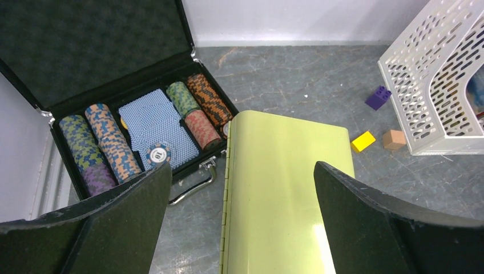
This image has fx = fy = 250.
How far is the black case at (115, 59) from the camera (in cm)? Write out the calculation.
True span ≈ 30.3 cm
Edges: (33, 106), (187, 20)
Span in pixels = √((187 − 33)² + (106 − 20)²) = 176 px
Distance = focal length × true span ÷ span in pixels = 250 × 30.3 ÷ 176 = 43.0 cm
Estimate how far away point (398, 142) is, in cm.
49.5
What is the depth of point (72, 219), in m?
0.067
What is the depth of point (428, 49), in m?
0.479
